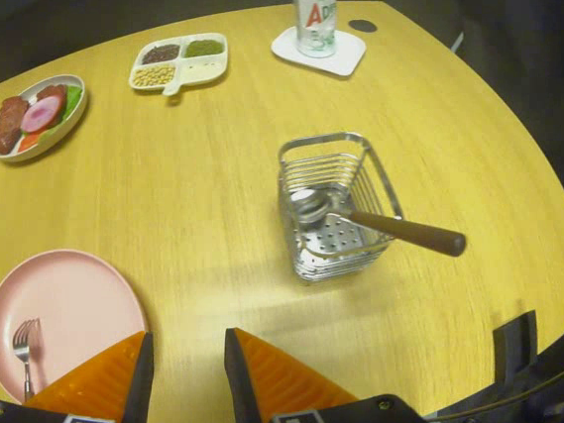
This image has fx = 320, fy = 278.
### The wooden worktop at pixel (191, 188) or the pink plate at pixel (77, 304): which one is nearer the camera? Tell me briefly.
The pink plate is closer.

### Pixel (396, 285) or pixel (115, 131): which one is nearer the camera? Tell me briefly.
Pixel (396, 285) is closer.

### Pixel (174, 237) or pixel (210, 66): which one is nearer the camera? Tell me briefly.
Pixel (174, 237) is closer.

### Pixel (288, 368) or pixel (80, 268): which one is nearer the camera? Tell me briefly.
Pixel (288, 368) is closer.

